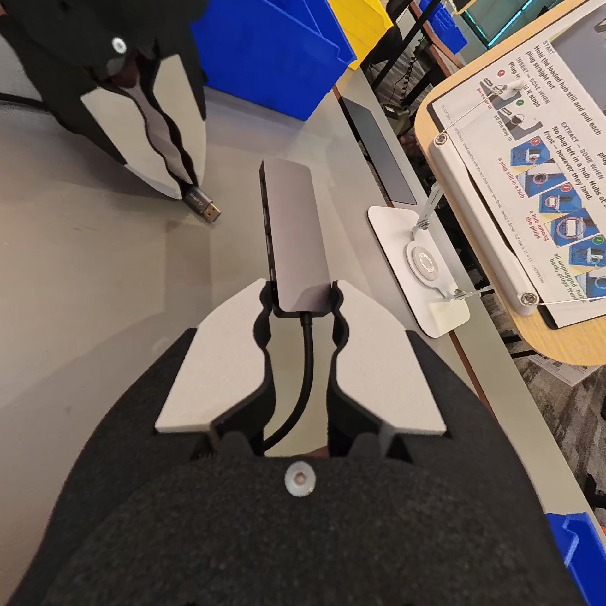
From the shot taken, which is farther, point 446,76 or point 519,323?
point 446,76

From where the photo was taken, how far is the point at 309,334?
130 millimetres

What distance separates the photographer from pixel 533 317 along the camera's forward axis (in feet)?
0.831

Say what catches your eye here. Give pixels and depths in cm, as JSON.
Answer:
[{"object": "grey table", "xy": [98, 295], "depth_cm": 17.5}, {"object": "instruction sheet", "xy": [541, 180], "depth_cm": 25.4}, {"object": "plug", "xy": [201, 204], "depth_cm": 23.1}, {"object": "yellow bin", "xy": [360, 19], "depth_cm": 51.1}, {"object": "grey hub", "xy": [292, 236], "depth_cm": 14.2}]

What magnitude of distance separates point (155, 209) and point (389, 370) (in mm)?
232

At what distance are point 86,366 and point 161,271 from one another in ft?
0.267

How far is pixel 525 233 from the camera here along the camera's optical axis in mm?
257

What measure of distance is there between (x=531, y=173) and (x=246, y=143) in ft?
1.026

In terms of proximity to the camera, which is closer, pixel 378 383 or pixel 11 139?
pixel 378 383

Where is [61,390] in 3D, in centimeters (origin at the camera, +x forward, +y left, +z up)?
(14.7, 14.0, -5.1)

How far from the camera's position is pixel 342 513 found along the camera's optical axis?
0.147ft

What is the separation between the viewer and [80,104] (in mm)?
145

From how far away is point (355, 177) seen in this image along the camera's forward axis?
42.5 cm

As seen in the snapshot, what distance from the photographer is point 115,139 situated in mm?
165

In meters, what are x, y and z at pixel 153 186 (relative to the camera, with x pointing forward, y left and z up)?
(0.205, 0.120, 0.094)

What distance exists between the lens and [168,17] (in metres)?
0.147

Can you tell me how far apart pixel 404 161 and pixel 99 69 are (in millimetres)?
574

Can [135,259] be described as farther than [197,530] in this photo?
Yes
